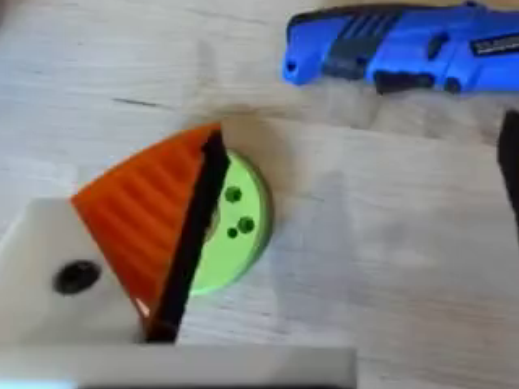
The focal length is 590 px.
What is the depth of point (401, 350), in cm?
33.3
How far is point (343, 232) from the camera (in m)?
0.350
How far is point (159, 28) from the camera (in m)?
0.389
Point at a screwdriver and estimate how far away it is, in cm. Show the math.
Position in the image: (467, 51)
Opposite edges: (478, 3), (479, 91)
Size in pixels = √((479 - 478)² + (91 - 3)²) = 88 px
Physical size ≈ 5.0 cm
Distance from the camera = focal length × physical size / size in pixels = 590 × 5.0 / 88 = 33.5 cm
